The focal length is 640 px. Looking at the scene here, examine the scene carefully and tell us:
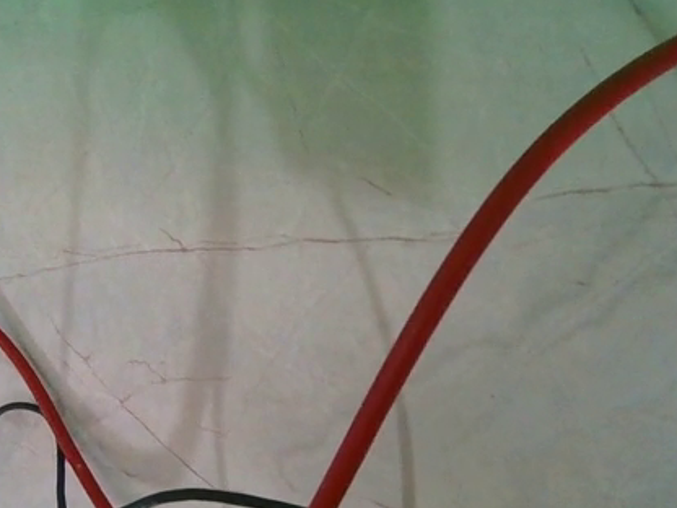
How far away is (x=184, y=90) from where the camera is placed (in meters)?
0.134

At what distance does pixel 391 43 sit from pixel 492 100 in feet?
0.068

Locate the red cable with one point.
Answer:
(471, 258)

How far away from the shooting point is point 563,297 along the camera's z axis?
0.103 meters

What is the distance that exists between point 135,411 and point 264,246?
0.050 m

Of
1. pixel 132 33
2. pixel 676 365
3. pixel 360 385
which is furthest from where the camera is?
pixel 132 33

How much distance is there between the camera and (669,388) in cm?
9.6

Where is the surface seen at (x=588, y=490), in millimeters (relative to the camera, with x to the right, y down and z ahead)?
(38, 37, 100)

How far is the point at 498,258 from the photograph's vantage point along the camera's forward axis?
10.7cm

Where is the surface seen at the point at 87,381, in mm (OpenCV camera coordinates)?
(-60, 30, 146)

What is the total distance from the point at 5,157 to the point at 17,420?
6.9cm

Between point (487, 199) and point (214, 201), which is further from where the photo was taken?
point (214, 201)

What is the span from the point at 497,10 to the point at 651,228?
4.2 cm

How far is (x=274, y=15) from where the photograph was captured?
125mm

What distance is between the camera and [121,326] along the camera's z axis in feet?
0.463

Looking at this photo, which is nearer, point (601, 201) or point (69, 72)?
point (601, 201)

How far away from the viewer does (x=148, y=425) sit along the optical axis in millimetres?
138

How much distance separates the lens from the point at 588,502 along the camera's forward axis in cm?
10.0
